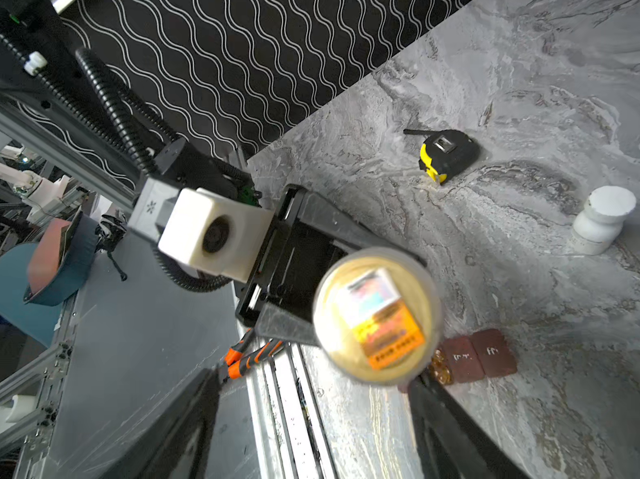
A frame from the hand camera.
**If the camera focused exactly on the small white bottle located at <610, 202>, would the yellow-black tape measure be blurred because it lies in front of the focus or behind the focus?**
Behind the focus

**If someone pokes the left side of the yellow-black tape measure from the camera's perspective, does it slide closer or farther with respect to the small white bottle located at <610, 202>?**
Closer

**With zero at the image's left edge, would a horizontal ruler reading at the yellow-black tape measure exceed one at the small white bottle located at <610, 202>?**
No

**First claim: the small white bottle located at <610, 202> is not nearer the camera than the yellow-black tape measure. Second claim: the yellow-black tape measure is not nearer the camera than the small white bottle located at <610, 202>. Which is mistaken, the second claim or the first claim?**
The first claim

